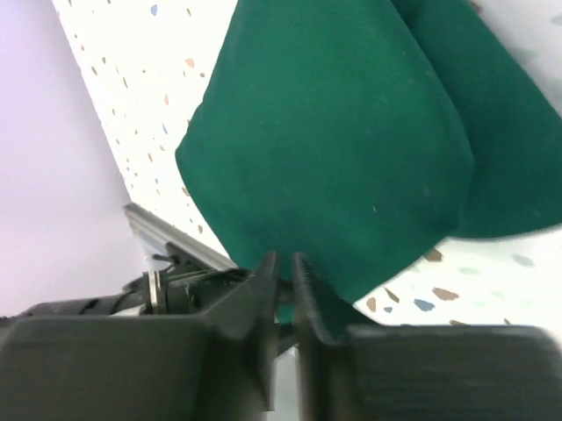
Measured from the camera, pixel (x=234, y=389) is 0.058 metres away.
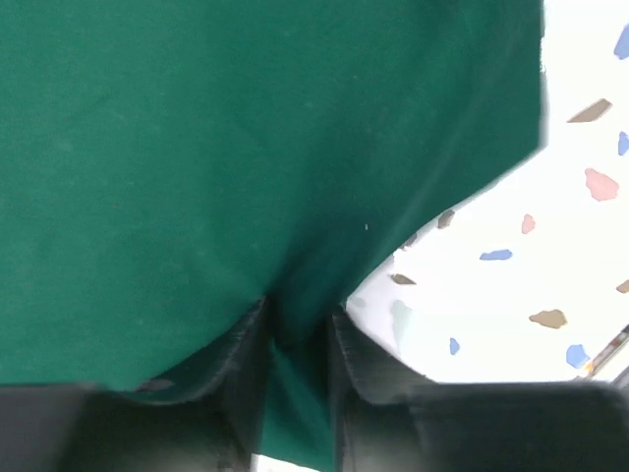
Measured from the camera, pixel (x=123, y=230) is 0.185 metres away.
